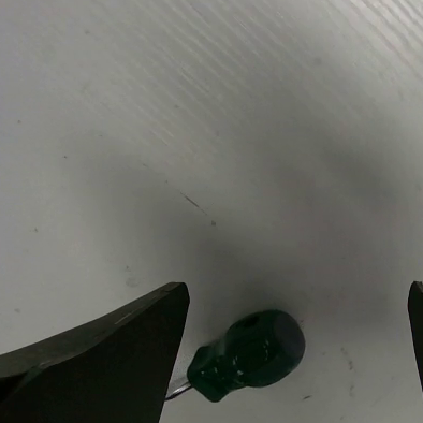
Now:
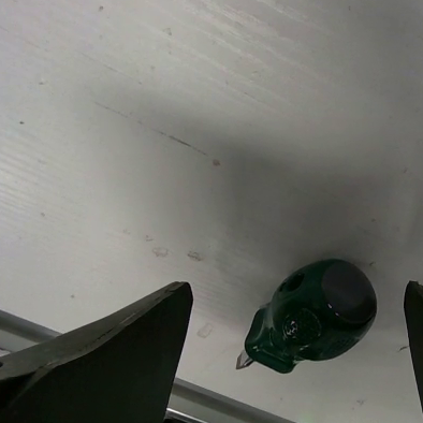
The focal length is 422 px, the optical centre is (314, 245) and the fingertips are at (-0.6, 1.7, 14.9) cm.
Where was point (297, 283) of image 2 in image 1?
[253, 322]
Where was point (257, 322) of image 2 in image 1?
[203, 354]
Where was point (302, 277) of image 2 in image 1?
[257, 318]
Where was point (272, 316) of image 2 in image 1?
[224, 346]
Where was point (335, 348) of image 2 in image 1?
[272, 376]
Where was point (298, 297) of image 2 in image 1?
[253, 332]
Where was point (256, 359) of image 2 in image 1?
[194, 385]
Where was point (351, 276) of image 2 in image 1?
[292, 324]
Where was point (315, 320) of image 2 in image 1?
[264, 350]
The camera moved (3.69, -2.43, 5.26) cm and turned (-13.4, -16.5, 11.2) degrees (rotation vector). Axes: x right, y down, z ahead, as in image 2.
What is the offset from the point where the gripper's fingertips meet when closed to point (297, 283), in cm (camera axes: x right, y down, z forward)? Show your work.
Match in image 1: (253, 322)
Lens distortion: small
With the camera's turn undone = (253, 322) rotated by (13.4, 16.5, -11.2) degrees = (381, 221)
Shift in x = 381 - 297 = 84 px
Pixels from centre = 381 - 314 = 67 px
Depth = (focal length × move right - pixels from centre × move ahead) / shift = (422 × 3.69 - 67 × 5.26) / 84 = (1557.18 - 352.42) / 84 = 1204.76 / 84 = 14.3 cm
Right of the camera = (x - centre x) × depth / focal length = (297 - 314) × 14.3 / 422 = -0.6 cm
Down from the camera = (y - centre y) × depth / focal length = (283 - 245) × 14.3 / 422 = 1.3 cm
Offset = (right, down, depth) - fingertips = (-0.6, 1.3, 14.3) - (-0.6, 1.7, 14.9) = (0.0, -0.4, -0.6) cm
Between the fingers? yes
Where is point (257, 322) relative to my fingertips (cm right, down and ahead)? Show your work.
Match in image 1: (203, 354)
Lens distortion: small
With the camera's turn undone = (203, 354) rotated by (13.4, 16.5, -11.2) degrees = (341, 258)
Shift in x = 341 - 257 = 84 px
Pixels from centre = 341 - 314 = 27 px
Depth = (focal length × move right - pixels from centre × move ahead) / shift = (422 × 3.69 - 27 × 5.26) / 84 = (1557.18 - 142.02) / 84 = 1415.16 / 84 = 16.8 cm
Right of the camera = (x - centre x) × depth / focal length = (257 - 314) × 16.8 / 422 = -2.3 cm
Down from the camera = (y - centre y) × depth / focal length = (322 - 245) × 16.8 / 422 = 3.1 cm
Offset = (right, down, depth) - fingertips = (-2.3, 3.1, 16.8) - (-0.6, 1.7, 14.9) = (-1.7, 1.4, 1.9) cm
Between the fingers? no
